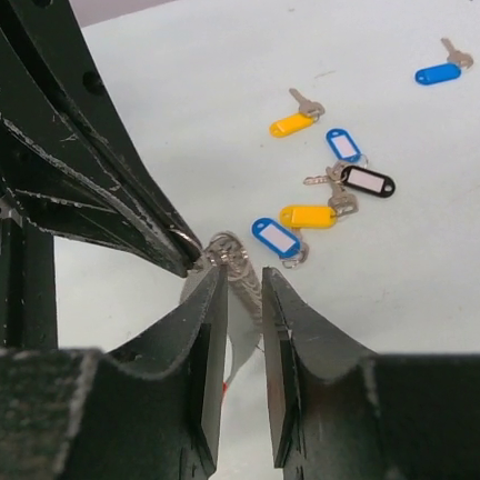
the yellow-tagged key at <295, 216> lateral side vs the fingertips = right
the small silver key at <310, 108> side relative to gripper (left/right) = right
gripper approach offset of the yellow-tagged key at <295, 216> (mm) = 162
the small silver key at <310, 108> ahead of fingertips along the approach axis (mm) = 296
range to the blue-tagged key at <448, 71> from gripper tips (mm) = 411
left or right from the jaws to the yellow tag at <295, 123> = right
measured depth of the yellow tag at <295, 123> (mm) = 438
